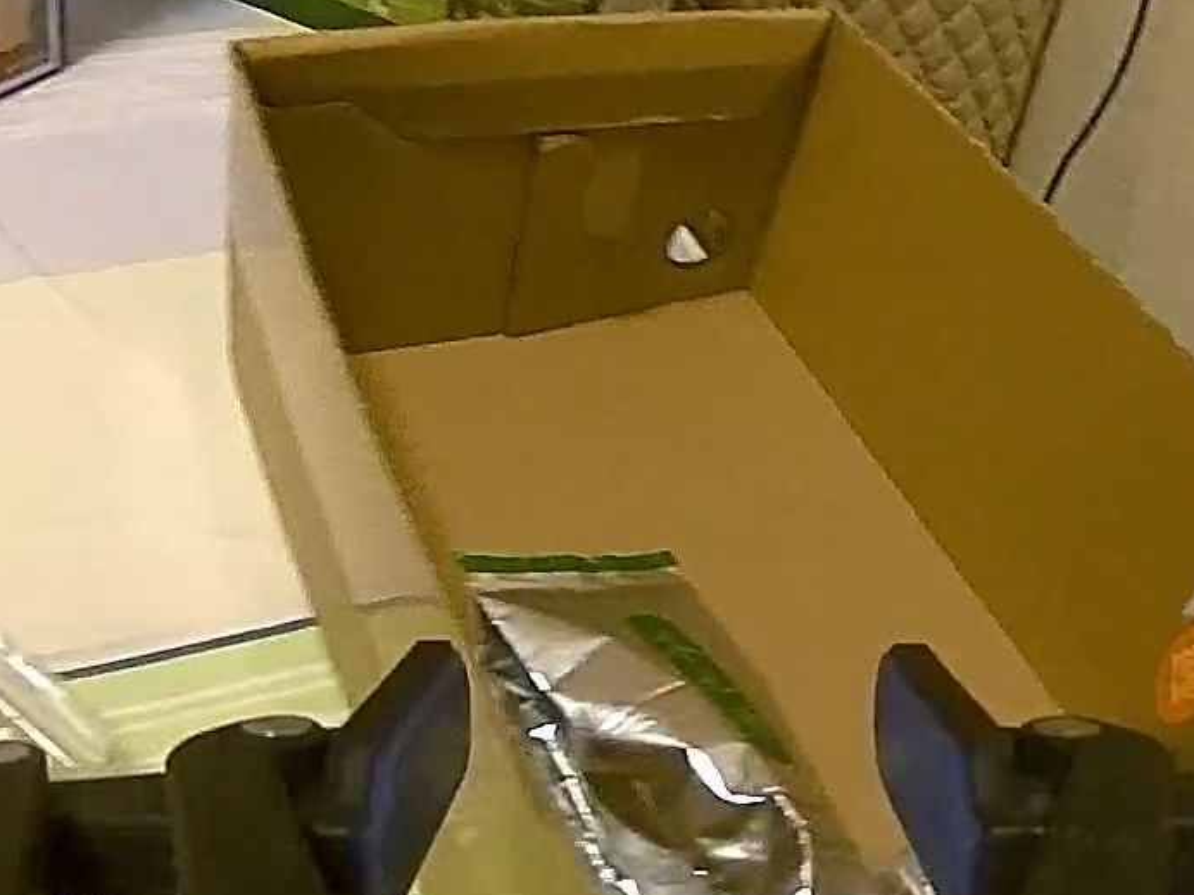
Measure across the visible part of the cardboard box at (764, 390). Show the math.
Physical size ≈ 22.1 cm
Edges: (753, 14), (774, 700)
Apparent size = √((774 − 753)² + (700 − 14)²) = 686 px
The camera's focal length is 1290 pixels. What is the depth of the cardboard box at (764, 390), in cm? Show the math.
Distance = focal length × physical size / apparent size = 1290 × 22.1 / 686 = 41.6 cm
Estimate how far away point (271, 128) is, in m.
0.359
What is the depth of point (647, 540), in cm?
40.9
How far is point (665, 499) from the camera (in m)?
0.425
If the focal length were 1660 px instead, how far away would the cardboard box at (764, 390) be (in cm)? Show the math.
Distance = focal length × physical size / apparent size = 1660 × 22.1 / 686 = 53.5 cm
